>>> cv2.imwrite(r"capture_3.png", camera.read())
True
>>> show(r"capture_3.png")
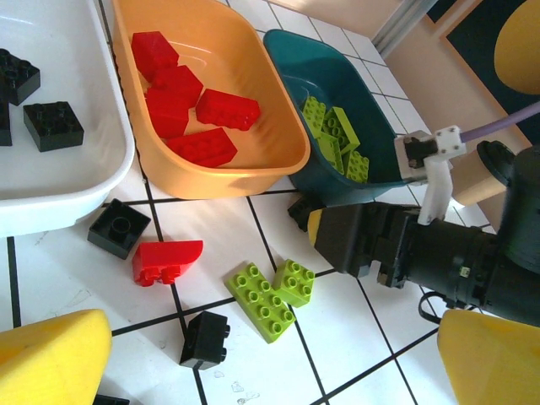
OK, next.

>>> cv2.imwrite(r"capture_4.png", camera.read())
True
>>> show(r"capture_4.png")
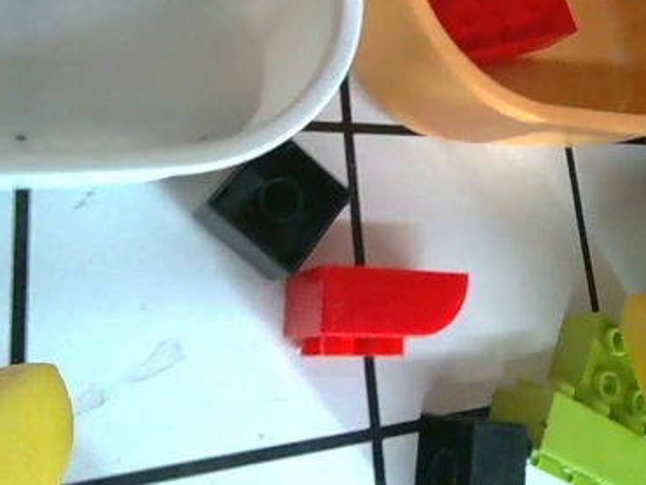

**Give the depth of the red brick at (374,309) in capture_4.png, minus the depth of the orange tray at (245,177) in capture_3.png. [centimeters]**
-8.7

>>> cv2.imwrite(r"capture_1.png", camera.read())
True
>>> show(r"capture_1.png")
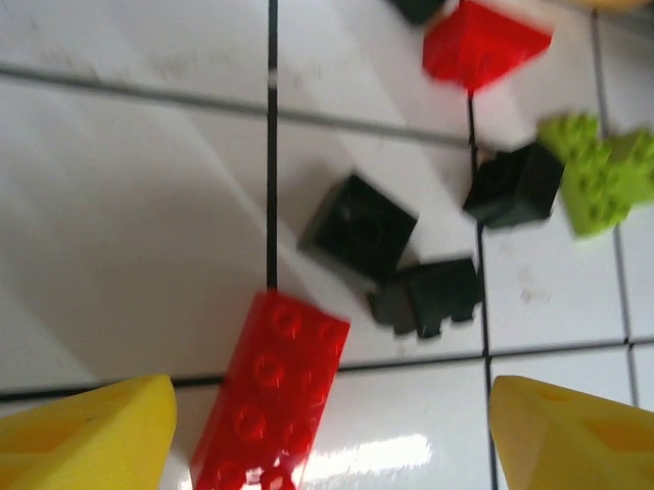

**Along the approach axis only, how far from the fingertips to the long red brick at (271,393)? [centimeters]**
2.3

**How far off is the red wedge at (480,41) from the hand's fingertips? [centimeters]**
15.1

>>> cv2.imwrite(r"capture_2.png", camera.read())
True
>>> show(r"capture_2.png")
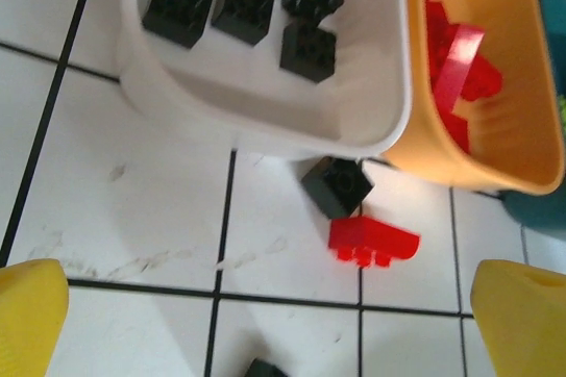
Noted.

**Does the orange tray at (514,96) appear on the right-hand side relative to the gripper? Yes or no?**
Yes

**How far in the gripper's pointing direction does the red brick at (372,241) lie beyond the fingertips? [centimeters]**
11.5

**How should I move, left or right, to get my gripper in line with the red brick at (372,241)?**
right

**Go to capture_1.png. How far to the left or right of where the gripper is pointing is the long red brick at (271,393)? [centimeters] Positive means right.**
-1.8

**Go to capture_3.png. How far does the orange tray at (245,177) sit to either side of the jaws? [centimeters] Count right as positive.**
-2.2

